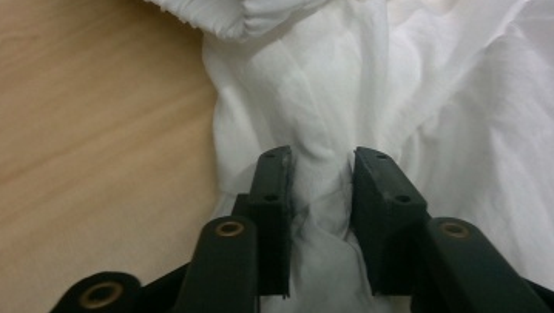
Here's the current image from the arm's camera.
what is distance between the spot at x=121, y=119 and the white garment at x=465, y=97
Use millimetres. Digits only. 140
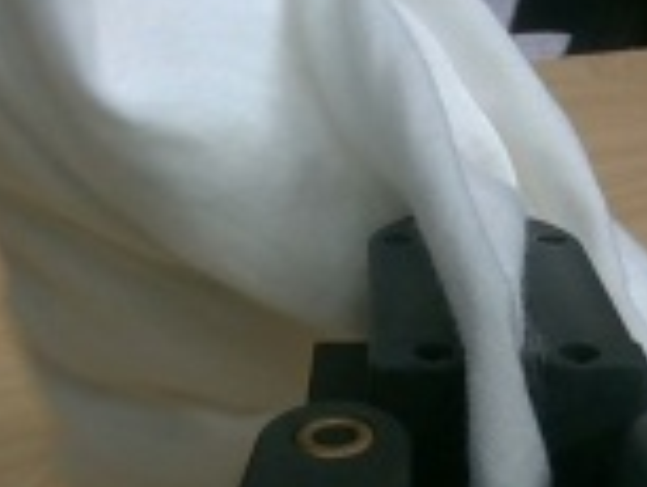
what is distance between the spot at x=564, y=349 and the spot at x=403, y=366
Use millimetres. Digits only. 15
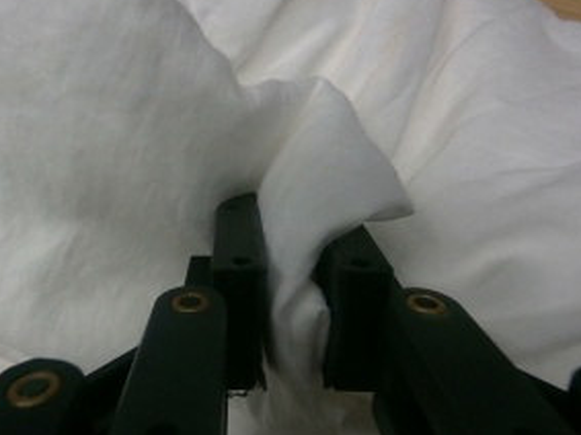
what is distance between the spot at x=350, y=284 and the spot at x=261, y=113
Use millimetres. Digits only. 52
